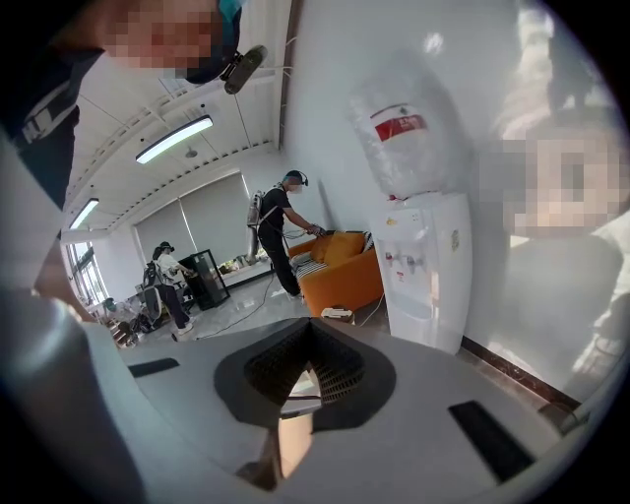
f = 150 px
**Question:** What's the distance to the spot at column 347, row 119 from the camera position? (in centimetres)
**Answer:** 49.0 centimetres

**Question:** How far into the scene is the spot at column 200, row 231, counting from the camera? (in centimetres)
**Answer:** 301.4 centimetres

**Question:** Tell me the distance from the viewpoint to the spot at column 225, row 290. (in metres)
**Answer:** 2.629 metres

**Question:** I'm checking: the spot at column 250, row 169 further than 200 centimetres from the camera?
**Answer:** Yes

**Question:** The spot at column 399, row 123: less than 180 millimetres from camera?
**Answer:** No

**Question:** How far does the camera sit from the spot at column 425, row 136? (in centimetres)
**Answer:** 33.5 centimetres

